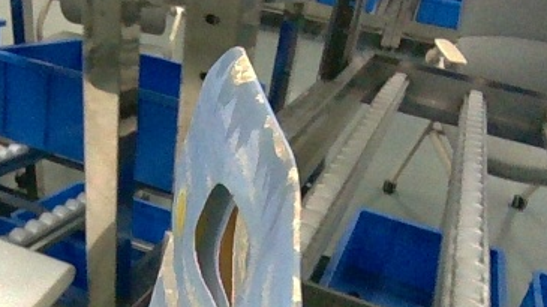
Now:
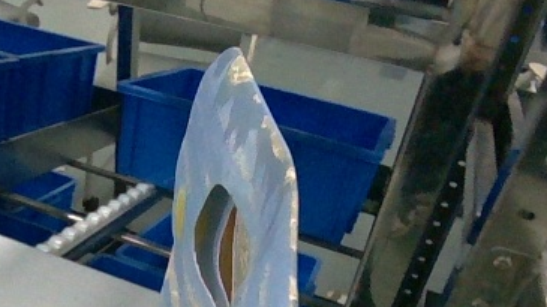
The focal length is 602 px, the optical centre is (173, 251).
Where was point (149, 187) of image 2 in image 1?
[21, 148]
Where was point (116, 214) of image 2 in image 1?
out of view
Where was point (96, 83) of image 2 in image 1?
hidden
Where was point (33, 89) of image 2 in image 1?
out of view
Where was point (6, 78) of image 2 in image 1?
out of view
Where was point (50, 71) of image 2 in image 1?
out of view
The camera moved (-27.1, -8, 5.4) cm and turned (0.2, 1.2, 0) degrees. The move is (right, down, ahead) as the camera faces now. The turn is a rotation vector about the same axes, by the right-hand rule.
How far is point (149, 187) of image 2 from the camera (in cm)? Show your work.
In image 1: (21, 148)
Lens distortion: small
With the camera's turn undone = (21, 148) rotated by (-0.2, -1.2, 0) degrees = (8, 150)
Parallax in x = 8 - 149 = -141 px
Pixels from centre = 8 - 173 = -165 px
Depth = (focal length * move right - pixels from centre * move ahead) / parallax = (602 * (-27.1) - (-165) * 5.4) / (-141) = (-16314.2 - (-891)) / (-141) = -15423.2 / (-141) = 109.4 cm
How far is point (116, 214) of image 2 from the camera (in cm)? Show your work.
In image 1: out of view, so can't triangulate
Depth by eye ~ 98.6 cm
